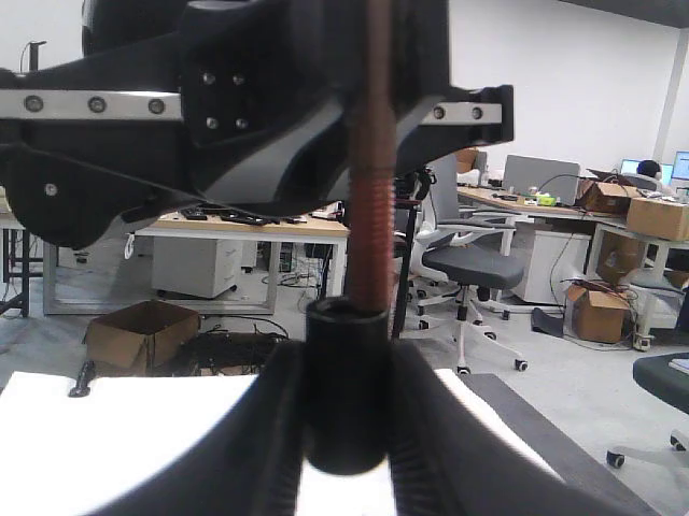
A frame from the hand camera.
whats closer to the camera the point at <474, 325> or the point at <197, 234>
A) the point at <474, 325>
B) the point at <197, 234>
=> B)
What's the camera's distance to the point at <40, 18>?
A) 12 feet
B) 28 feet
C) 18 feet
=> A)
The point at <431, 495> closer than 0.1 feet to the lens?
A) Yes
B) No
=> B)
